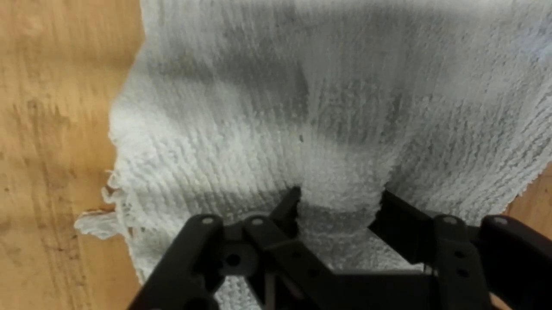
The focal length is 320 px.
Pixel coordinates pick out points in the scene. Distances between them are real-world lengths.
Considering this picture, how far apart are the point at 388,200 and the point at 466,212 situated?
4.9 cm

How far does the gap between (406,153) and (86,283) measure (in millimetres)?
187

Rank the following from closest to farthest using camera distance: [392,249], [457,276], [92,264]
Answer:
[457,276], [392,249], [92,264]

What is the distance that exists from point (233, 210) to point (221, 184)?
1.5cm

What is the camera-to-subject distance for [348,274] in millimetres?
91

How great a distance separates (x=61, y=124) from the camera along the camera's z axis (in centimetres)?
15.3

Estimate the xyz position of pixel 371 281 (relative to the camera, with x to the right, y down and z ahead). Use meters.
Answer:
(0.027, 0.036, 0.091)

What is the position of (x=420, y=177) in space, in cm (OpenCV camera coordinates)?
(6.9, 1.0, 15.3)

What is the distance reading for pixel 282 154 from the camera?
15.0 cm

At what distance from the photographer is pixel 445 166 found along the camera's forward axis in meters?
0.152

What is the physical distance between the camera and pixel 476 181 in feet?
0.505

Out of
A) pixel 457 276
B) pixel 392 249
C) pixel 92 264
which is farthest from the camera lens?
pixel 92 264

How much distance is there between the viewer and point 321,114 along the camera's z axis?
141 mm

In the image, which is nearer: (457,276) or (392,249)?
(457,276)

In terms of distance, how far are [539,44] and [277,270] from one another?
152mm

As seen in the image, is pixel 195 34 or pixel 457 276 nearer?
pixel 457 276

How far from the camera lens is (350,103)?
0.458 feet

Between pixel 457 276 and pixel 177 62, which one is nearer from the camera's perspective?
pixel 457 276

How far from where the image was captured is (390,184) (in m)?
0.153

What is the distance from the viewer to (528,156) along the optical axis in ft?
0.496

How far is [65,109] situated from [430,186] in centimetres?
18.0

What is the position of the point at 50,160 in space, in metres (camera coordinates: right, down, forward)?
(-0.113, 0.002, 0.158)

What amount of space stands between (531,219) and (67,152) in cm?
24.9
